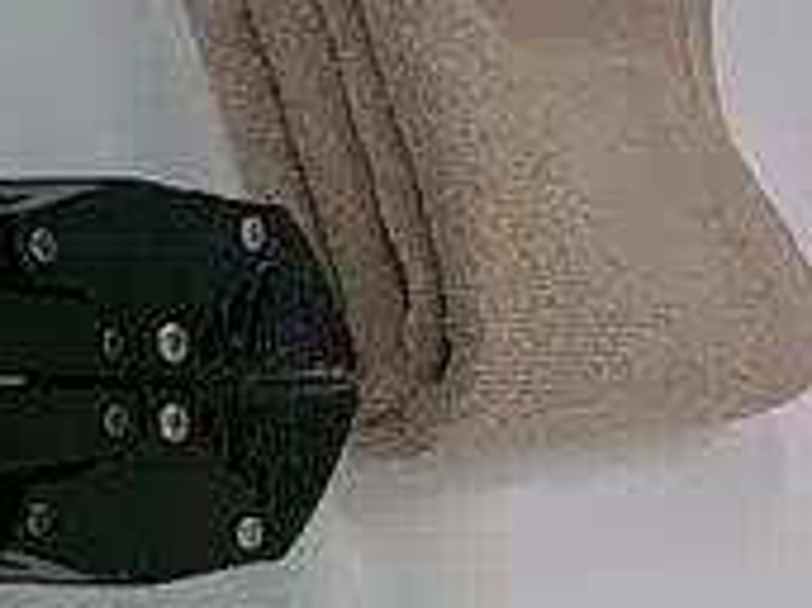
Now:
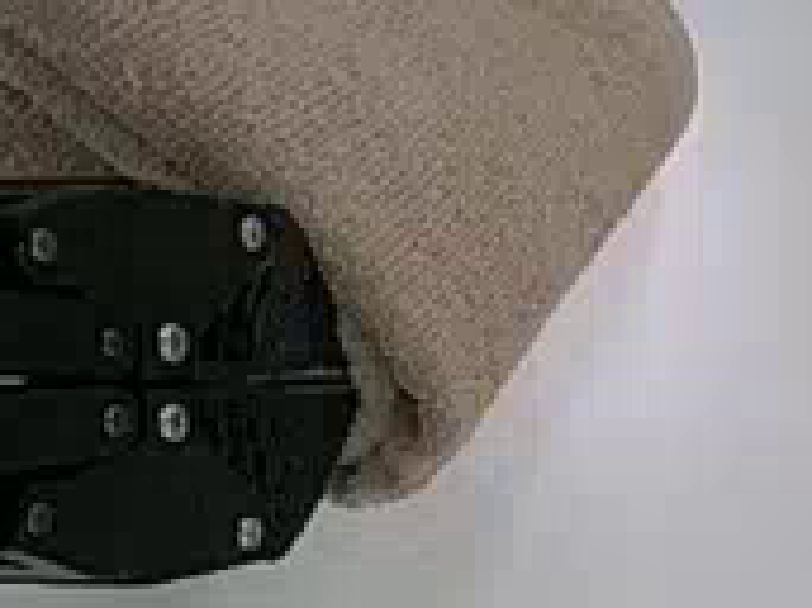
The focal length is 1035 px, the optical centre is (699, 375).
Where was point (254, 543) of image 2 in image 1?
on the gripper
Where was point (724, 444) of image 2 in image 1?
out of view
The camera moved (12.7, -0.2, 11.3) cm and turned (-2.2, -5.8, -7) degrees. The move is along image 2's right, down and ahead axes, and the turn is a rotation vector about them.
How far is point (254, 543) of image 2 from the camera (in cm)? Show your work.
Same point in image 1: it moves with the camera, so can't triangulate
Depth by eye ≈ 18.0 cm
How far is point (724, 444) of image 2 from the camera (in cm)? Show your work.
Same point in image 1: out of view, so can't triangulate
Depth by eye ≈ 33.8 cm
